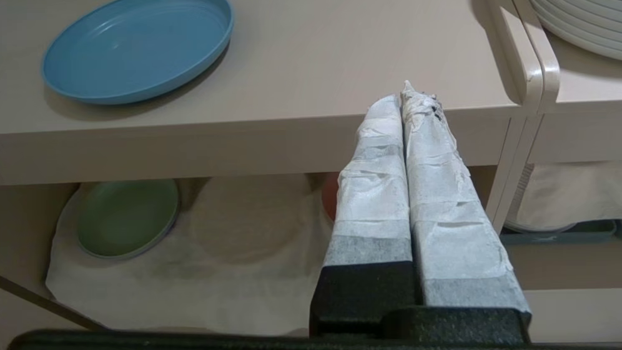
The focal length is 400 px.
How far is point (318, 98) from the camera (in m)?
0.370
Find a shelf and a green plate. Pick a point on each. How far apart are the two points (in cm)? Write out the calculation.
Shelf: at (266, 300), depth ≈ 74.0 cm
Green plate: at (126, 217), depth ≈ 79.6 cm
Gap in the image plane ≈ 32.6 cm
Depth gap = 79.6 - 74.0 = 5.6 cm
Distance = √(gap in the image plane² + depth gap²) = √(32.6² + 5.6²) = 33.1 cm
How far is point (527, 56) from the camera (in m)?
0.353
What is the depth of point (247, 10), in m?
0.480
